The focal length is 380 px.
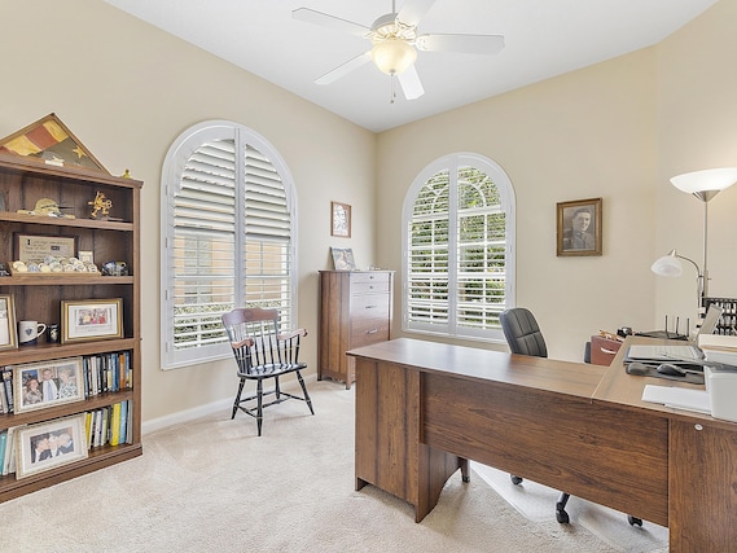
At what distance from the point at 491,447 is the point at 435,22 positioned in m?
2.79

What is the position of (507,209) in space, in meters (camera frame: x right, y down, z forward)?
(1.42, -0.69, 3.92)

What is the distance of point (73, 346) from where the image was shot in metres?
2.20

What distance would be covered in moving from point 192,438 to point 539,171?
3794 mm

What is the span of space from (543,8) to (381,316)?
119 inches

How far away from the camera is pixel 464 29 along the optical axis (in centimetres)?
282

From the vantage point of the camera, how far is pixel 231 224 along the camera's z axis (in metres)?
3.32

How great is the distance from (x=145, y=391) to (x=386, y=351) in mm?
1944

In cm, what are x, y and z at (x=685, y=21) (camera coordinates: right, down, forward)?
(231, -186, 281)

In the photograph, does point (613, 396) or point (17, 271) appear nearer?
point (613, 396)

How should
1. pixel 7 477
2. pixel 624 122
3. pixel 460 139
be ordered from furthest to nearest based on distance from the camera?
pixel 460 139, pixel 624 122, pixel 7 477

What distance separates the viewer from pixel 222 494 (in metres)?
2.05

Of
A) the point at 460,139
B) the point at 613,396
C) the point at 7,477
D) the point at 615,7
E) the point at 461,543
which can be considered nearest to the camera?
the point at 613,396

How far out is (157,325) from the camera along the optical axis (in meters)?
2.86

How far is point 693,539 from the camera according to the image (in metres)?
1.20

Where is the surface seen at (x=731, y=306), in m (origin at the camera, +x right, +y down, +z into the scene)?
(2.08, 0.17, 2.22)

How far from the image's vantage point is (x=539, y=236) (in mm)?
3748

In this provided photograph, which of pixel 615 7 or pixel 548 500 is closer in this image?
pixel 548 500

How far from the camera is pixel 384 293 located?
4.32m

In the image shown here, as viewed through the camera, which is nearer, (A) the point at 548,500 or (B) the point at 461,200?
(A) the point at 548,500

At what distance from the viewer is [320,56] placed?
317cm

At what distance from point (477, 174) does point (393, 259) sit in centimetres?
143

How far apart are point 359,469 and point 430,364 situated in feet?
2.53
